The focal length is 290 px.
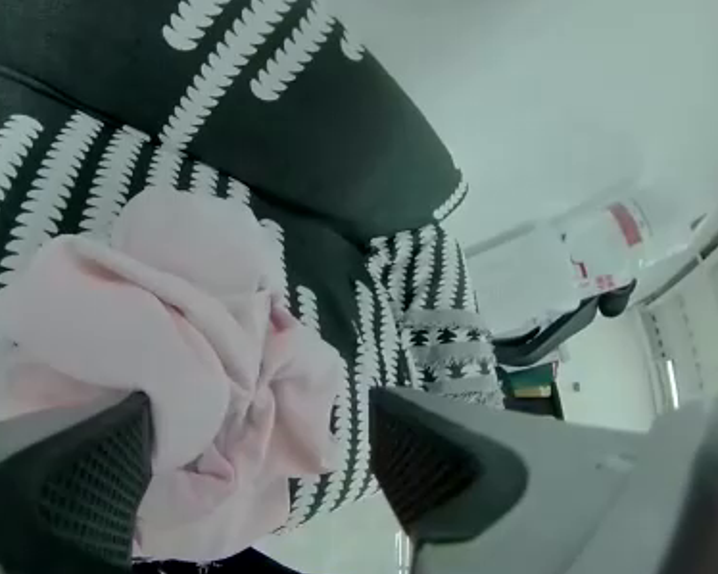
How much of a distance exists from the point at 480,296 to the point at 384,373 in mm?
637

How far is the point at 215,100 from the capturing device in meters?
0.314

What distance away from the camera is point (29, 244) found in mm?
159

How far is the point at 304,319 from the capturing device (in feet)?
1.514

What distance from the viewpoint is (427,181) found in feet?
2.084

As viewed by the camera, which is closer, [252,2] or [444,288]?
[252,2]

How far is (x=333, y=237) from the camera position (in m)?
0.617

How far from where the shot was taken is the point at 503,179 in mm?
792

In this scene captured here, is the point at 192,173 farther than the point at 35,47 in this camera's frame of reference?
Yes

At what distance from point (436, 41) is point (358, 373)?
587 mm

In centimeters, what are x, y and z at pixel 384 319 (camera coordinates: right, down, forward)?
(5.7, 7.1, 65.3)

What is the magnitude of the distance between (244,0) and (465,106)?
1.528ft

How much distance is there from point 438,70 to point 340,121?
0.215m

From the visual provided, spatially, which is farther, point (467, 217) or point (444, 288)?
point (467, 217)

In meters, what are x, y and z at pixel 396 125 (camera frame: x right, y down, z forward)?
(0.081, -0.288, 0.496)

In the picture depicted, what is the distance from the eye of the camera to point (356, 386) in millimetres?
515

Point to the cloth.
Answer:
(167, 342)

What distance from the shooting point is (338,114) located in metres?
0.419
